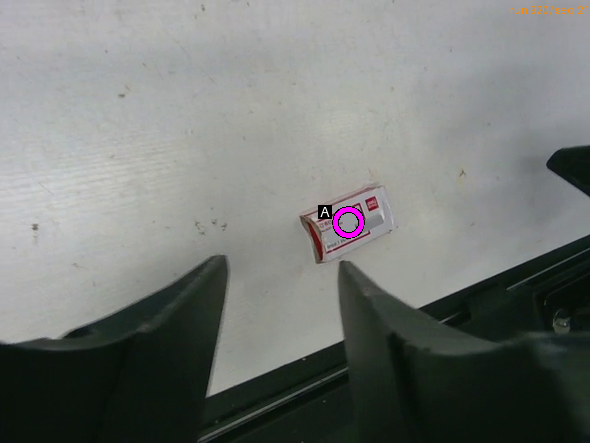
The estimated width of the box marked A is 40 millimetres.
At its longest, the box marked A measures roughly 70 millimetres.
